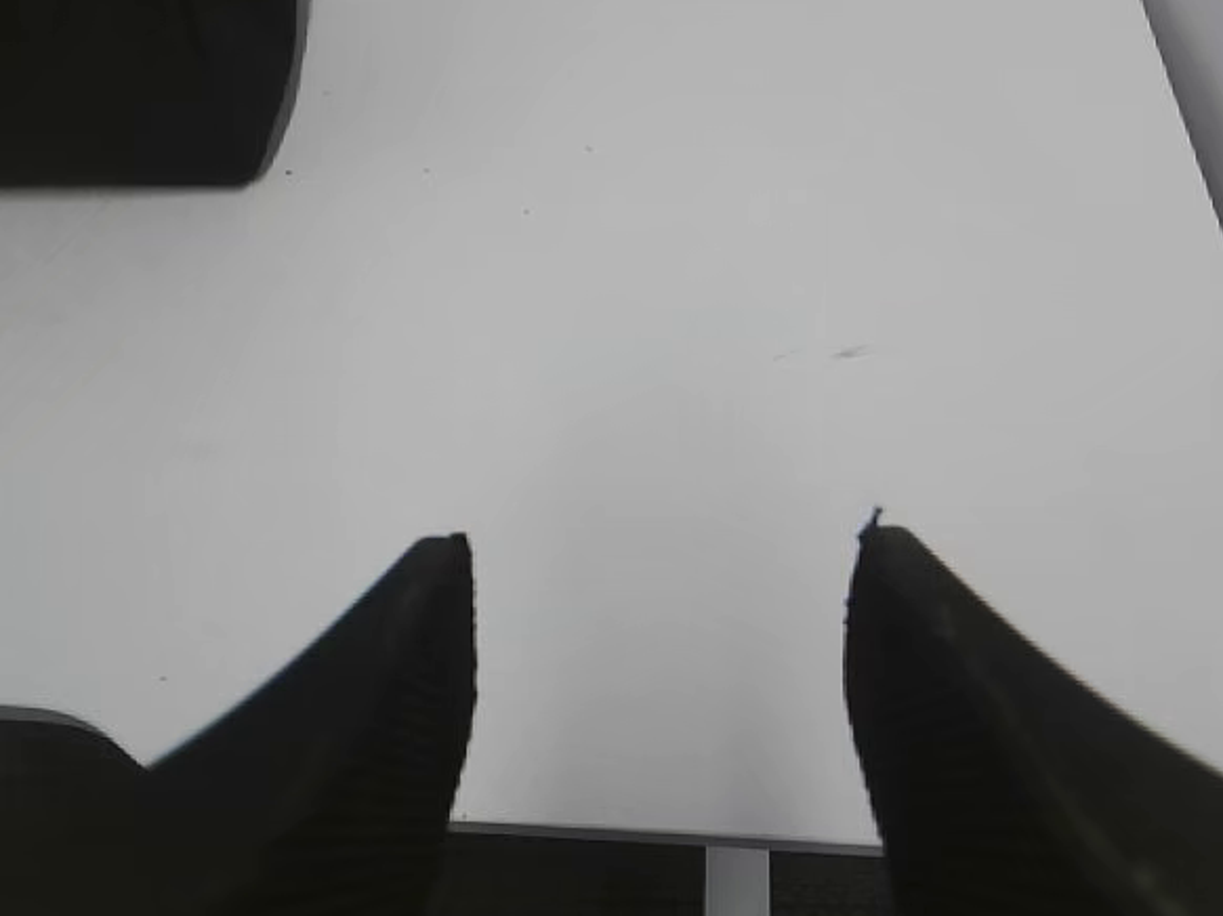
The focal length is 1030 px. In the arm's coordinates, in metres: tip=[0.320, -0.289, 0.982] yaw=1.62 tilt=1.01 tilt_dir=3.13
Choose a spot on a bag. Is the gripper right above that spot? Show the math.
Bag: at (137, 51)
Where the gripper would land: (584, 887)
Gap right in the picture ≈ -0.165 m
Gap up in the picture ≈ 0.257 m
Picture right, in the arm's axes = (cos(yaw), sin(yaw)) = (cos(1.62), sin(1.62)) = (-0.049, 0.999)
Picture up, in the arm's axes = (-sin(yaw), cos(yaw)) = (-0.999, -0.049)
Move = gap right × picture right + gap up × picture up = -0.165 × (-0.049, 0.999) + 0.257 × (-0.999, -0.049) = (-0.249, -0.177) m
New position = tip + move = (0.320, -0.289) + (-0.249, -0.177) = (0.071, -0.466) m
Length of the move = √((-0.249)² + (-0.177)²) = 0.305 m
Lined up (within 0.02 m)? 0.305 ≥ 0.02, so no
